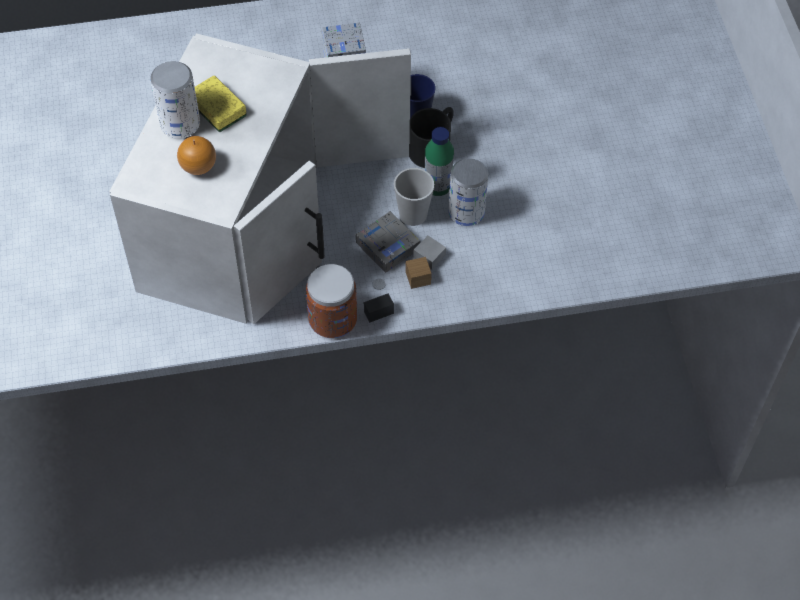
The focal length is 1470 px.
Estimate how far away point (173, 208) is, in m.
2.324
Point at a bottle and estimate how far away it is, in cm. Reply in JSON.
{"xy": [439, 160], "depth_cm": 260.8}
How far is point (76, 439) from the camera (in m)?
3.422
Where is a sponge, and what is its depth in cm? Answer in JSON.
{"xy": [219, 104], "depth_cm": 240.5}
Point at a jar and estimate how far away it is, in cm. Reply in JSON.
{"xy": [331, 301], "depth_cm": 243.6}
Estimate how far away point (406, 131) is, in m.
2.677
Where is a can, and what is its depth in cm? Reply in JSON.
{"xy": [468, 192], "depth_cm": 257.0}
